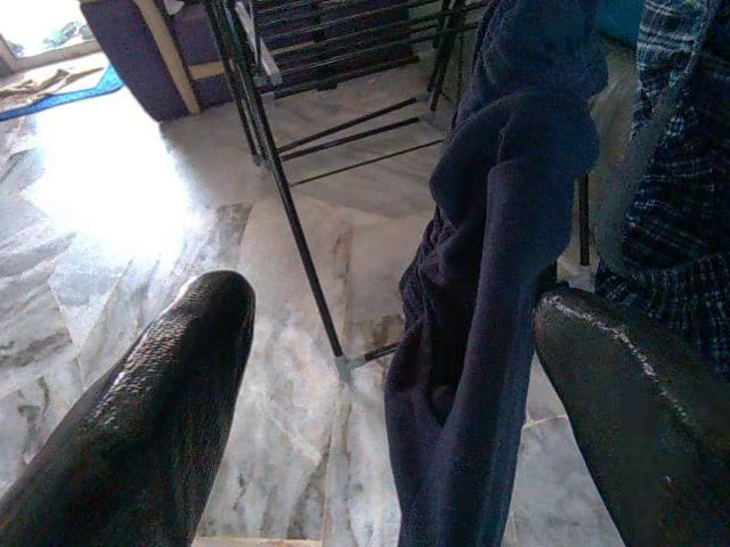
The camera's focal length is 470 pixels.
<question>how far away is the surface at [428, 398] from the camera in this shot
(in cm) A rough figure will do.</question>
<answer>The depth is 20 cm.</answer>
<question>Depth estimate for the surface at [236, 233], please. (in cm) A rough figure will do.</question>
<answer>Roughly 119 cm.</answer>
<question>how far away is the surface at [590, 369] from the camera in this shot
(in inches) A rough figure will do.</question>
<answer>3 in from the camera.</answer>
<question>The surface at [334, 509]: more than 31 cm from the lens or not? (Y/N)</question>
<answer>Y.</answer>
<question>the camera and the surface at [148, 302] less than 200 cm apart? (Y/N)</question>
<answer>Y.</answer>
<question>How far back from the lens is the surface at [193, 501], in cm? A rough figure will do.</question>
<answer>7 cm from the camera.</answer>
